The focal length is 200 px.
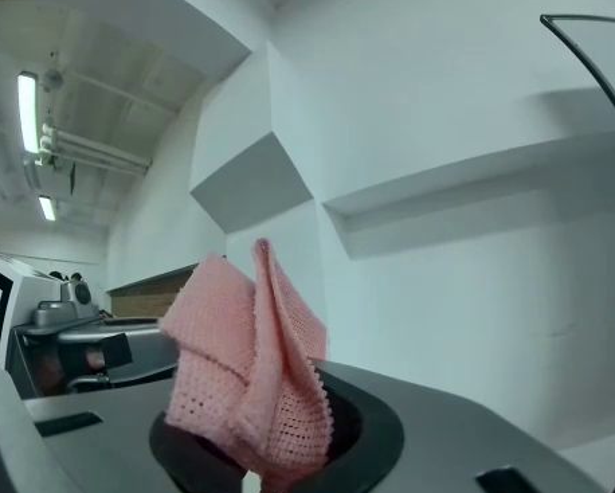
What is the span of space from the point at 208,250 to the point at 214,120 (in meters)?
0.573

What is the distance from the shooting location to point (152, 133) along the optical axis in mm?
1770

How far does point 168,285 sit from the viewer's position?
144.8 centimetres

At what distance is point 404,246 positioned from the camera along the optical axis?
560mm

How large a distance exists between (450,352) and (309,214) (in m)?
0.532

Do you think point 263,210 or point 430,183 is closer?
point 430,183

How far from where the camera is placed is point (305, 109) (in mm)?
622

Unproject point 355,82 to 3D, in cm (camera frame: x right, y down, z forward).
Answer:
(15.4, -51.1, 53.6)

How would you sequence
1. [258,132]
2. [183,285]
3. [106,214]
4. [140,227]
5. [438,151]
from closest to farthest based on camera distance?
[438,151] → [258,132] → [183,285] → [140,227] → [106,214]

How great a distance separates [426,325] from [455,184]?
0.392 meters

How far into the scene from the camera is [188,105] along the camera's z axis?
58.26 inches

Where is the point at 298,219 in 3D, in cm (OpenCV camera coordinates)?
(-2.3, -7.3, 55.0)

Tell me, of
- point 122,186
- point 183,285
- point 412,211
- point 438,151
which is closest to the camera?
point 438,151

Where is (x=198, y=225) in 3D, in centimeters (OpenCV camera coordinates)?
(-58.6, -12.0, 100.1)

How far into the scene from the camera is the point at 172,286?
1398 millimetres

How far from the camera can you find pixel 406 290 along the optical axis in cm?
54.0

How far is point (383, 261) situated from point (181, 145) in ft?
5.426

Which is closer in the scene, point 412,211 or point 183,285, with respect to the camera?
point 412,211

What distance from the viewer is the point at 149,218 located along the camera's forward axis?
5.097ft

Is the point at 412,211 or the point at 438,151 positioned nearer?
the point at 438,151

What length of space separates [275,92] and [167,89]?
1.761 m

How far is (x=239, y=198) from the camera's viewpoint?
59.9 cm

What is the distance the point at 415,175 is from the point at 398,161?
0.169 ft
